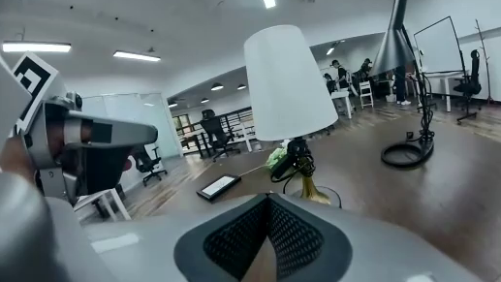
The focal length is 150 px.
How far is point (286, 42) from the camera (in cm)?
19.2
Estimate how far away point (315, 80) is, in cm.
19.9
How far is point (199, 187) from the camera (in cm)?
53.6
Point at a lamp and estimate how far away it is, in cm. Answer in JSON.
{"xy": [288, 82], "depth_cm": 19.3}
